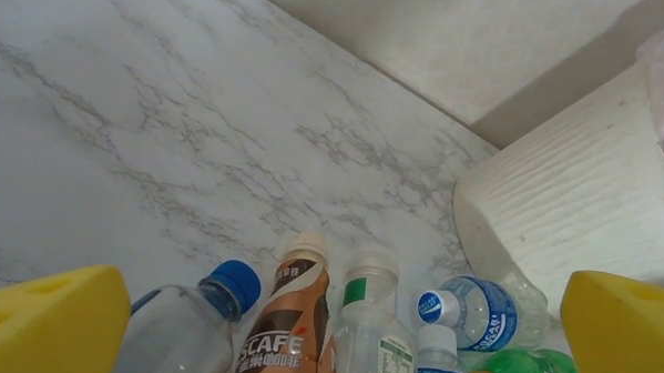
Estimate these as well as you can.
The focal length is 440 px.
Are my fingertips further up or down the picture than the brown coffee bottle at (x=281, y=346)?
The fingertips are further up in the picture.
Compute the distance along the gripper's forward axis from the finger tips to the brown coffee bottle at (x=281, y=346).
3.2 in in the pointing direction.
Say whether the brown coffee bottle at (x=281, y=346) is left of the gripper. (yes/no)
yes
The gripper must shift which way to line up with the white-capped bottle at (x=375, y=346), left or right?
Right for the white-capped bottle at (x=375, y=346).
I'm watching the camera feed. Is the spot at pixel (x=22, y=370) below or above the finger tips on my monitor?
The spot at pixel (x=22, y=370) appears below the finger tips in the photo.
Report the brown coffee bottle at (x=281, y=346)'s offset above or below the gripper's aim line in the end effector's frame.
In the gripper's own frame, the vertical correction needed to align with the brown coffee bottle at (x=281, y=346) is 5.1 in down.
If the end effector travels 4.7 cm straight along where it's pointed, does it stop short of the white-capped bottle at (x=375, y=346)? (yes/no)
yes
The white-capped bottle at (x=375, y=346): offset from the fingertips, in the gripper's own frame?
Move the gripper 0.7 in to the right, 6.3 in down and 4.2 in forward.
